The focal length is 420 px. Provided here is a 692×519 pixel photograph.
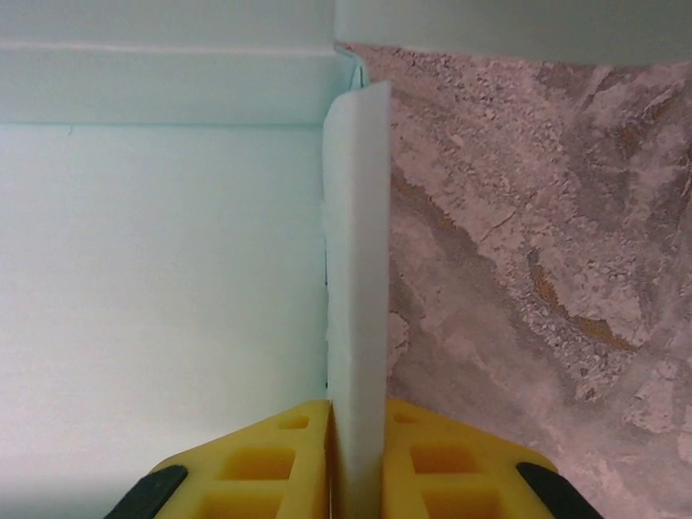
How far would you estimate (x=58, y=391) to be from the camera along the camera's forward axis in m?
0.10

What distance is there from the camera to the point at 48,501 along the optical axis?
10.8 centimetres

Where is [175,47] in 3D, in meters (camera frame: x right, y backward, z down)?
(-0.036, -0.089, -0.045)

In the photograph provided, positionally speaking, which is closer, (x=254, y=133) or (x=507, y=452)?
(x=507, y=452)

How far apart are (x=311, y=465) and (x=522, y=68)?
0.304 ft

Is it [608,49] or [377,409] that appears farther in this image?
[608,49]

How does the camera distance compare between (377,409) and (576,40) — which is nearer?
(377,409)

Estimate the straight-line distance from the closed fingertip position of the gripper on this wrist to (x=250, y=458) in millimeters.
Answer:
28

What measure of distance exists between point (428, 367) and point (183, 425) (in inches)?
2.49

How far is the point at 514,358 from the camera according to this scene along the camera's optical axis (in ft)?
0.35

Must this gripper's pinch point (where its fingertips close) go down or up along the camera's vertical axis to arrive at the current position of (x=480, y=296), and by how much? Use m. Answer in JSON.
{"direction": "up", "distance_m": 0.026}

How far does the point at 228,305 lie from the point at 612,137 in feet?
0.33

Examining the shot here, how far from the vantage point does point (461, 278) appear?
0.339 feet

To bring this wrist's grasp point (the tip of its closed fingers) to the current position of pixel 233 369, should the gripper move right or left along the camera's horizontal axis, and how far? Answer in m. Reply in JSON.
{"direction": "left", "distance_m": 0.029}

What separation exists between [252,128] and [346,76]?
2.4 cm

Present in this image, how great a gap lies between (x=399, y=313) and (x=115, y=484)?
86 mm

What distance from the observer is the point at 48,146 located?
0.305 ft

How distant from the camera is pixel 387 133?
59 millimetres

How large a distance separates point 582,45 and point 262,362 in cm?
10.5

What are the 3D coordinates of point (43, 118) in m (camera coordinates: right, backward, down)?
(-0.067, -0.092, -0.031)

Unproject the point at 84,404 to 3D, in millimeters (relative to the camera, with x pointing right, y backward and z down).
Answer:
(-64, -102, 35)

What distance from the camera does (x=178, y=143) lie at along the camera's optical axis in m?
0.09

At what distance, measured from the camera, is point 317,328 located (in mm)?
102

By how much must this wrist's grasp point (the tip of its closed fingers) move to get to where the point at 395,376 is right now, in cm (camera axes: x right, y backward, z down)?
(1.1, -1.4, -0.6)

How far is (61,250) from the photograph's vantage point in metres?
0.10
